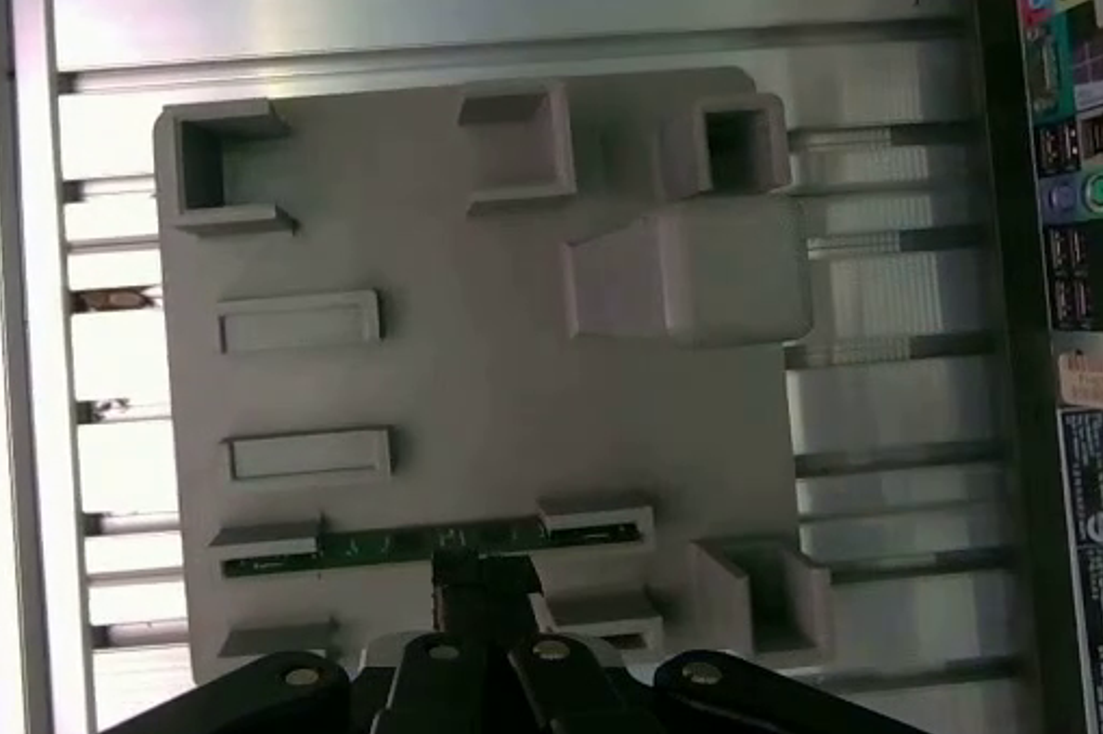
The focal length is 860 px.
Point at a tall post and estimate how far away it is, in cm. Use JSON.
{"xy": [685, 276], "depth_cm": 16.7}
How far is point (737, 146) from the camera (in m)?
0.291
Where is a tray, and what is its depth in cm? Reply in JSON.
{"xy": [391, 211], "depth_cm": 30.3}
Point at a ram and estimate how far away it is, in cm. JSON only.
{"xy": [369, 546], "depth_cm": 28.8}
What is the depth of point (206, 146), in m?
0.289
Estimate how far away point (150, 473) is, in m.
0.305
